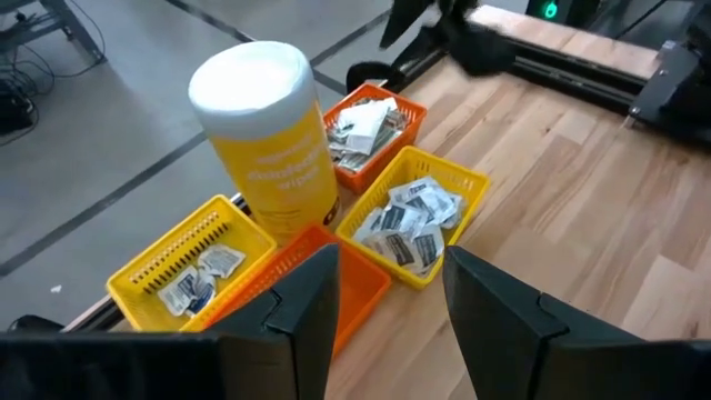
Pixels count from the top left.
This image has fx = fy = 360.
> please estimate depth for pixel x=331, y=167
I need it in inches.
15.4 inches
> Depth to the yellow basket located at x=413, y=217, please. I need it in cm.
39.8 centimetres
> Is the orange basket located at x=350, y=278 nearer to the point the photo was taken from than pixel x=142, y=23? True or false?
true
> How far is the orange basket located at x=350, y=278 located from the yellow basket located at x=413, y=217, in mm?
98 millimetres
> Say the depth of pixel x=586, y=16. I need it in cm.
171.8 centimetres
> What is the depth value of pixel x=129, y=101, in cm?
217.1 centimetres
